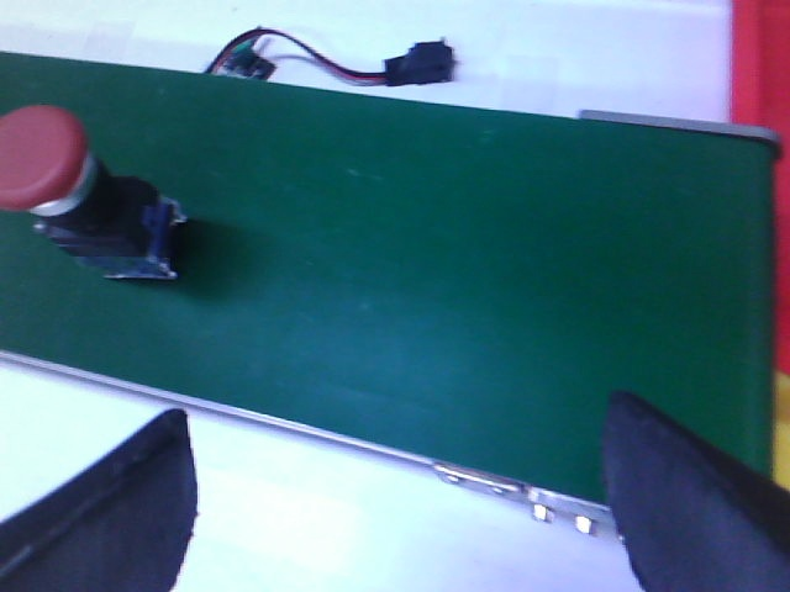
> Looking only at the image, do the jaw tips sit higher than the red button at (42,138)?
no
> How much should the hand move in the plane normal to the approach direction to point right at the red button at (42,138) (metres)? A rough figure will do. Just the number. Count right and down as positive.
[-0.11, -0.05]
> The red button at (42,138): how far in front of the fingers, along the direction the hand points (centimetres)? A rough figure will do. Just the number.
10
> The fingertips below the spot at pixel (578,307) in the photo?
yes
